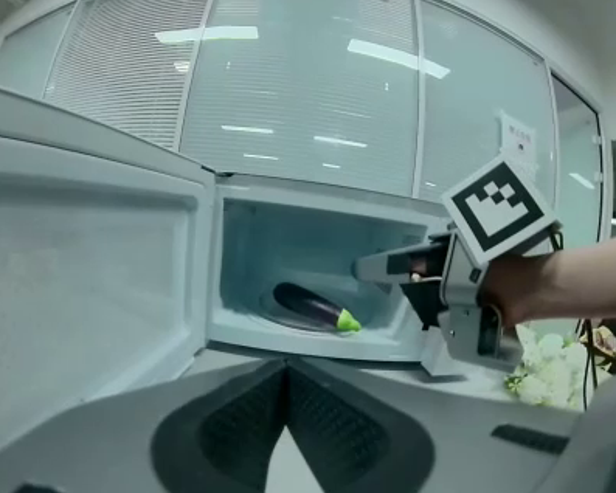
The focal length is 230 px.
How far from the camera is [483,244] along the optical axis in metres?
0.151

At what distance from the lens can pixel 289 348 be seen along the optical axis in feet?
1.033

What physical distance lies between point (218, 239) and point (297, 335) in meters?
0.172

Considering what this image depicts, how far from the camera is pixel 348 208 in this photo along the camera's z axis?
29.6 cm

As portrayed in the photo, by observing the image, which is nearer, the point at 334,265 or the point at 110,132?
the point at 110,132

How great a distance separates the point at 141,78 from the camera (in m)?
0.826

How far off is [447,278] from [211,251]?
0.854 feet

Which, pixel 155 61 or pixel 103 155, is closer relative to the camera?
pixel 103 155

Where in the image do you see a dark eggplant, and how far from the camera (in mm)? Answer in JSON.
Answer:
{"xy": [309, 306], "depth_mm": 357}

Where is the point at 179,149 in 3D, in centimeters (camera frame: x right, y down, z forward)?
(-55.9, -43.2, 89.4)

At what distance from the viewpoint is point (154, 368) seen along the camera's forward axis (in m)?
0.184

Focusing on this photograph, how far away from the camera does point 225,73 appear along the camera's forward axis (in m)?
0.869

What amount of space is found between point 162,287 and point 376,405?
218 millimetres

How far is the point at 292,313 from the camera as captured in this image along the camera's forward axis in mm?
367

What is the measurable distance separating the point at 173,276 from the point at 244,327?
133mm

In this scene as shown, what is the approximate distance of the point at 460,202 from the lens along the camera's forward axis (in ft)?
0.551

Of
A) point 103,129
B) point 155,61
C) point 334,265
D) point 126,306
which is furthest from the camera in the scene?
point 155,61

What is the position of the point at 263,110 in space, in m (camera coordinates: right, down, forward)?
(-0.183, -0.584, 0.907)
